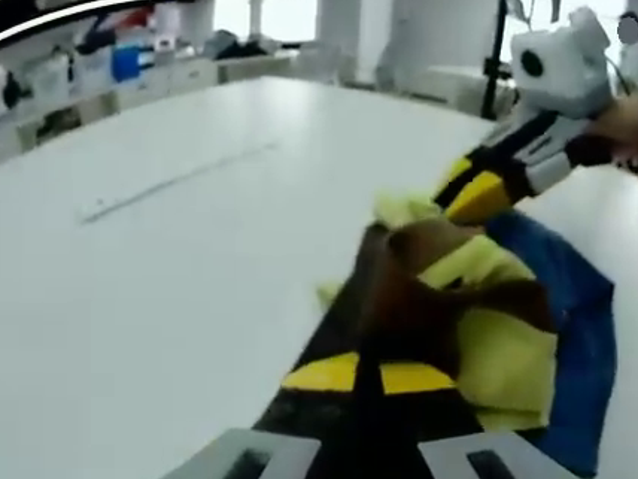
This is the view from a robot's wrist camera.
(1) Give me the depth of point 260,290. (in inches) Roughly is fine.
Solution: The depth is 8in.
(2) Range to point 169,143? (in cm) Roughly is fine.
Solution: 45cm, roughly.
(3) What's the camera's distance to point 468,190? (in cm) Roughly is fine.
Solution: Roughly 20cm from the viewpoint.
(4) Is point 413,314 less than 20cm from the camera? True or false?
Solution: True
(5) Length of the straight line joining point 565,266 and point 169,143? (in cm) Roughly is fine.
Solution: 53cm or so.
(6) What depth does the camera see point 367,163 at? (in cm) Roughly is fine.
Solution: 37cm from the camera.
